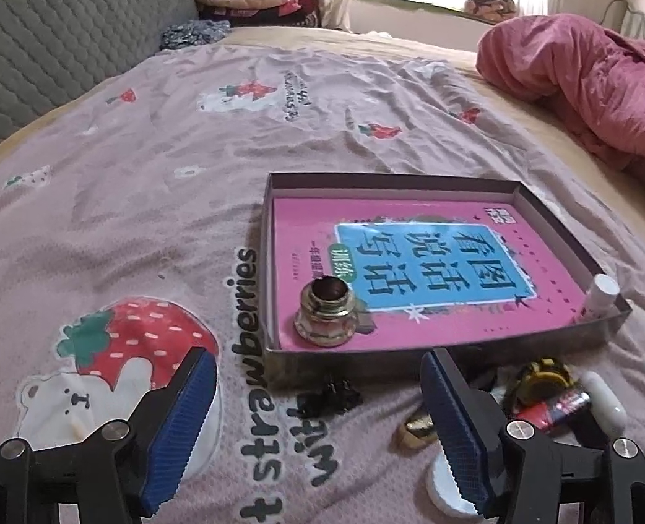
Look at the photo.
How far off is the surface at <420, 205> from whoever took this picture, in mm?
412 mm
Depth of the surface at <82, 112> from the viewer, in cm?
55.2 cm
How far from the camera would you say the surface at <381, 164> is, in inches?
19.2 in
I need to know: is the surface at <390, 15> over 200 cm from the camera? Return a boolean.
true
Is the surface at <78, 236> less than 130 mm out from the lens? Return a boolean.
false
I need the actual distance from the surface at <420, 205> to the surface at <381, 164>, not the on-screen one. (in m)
0.104 m
